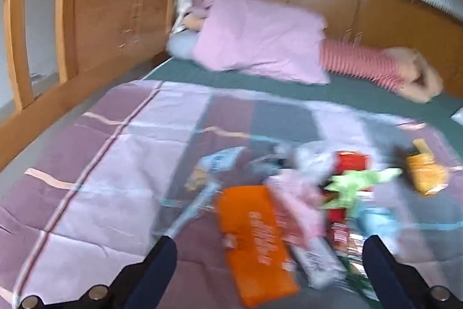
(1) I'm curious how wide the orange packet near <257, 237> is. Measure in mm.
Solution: 70 mm.
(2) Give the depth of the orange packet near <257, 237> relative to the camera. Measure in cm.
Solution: 29.1 cm.
